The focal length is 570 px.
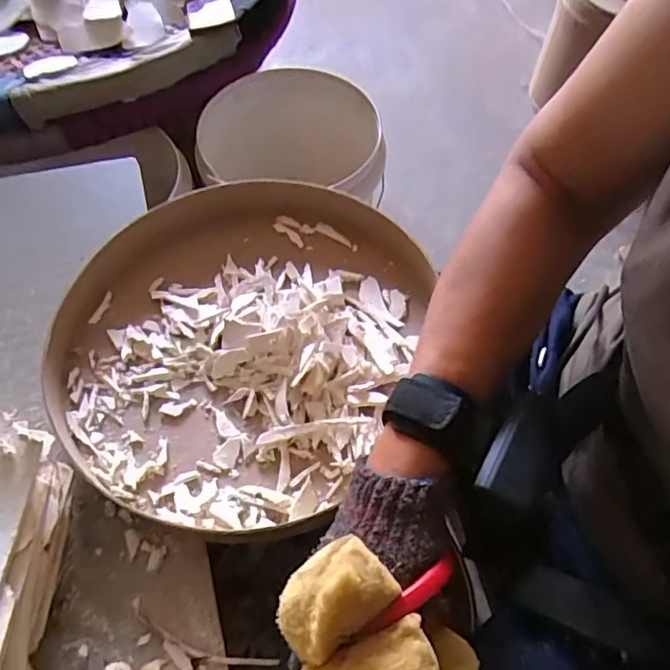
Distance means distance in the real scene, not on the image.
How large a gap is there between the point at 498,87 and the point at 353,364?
47.44 inches

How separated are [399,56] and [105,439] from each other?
3.795 ft

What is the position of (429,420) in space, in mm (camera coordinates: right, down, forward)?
(49, 44, 295)

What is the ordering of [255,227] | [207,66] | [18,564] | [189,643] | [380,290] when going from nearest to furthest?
[18,564]
[189,643]
[380,290]
[255,227]
[207,66]

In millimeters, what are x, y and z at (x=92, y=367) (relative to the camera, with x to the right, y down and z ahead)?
(-195, 26, 458)

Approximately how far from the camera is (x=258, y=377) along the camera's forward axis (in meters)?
0.440

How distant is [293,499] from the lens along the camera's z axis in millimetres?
394

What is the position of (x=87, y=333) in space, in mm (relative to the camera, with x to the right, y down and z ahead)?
(-205, -1, 472)

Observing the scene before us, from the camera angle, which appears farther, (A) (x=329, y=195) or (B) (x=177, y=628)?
(A) (x=329, y=195)

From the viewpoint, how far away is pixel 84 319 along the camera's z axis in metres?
0.477

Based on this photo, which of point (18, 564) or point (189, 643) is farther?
point (189, 643)

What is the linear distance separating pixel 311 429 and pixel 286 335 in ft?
0.246

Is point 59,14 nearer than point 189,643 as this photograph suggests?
No

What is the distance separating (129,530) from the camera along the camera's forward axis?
398 mm

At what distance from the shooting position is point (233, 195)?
19.98 inches

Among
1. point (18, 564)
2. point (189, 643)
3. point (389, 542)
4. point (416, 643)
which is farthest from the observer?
point (189, 643)

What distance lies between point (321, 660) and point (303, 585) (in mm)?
31

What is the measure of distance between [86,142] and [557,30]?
88.8 centimetres

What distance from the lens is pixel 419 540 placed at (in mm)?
281

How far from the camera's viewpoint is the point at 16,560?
310mm

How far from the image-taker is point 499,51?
1.458m

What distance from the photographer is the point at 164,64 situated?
0.811 metres

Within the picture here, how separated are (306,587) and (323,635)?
2.2cm
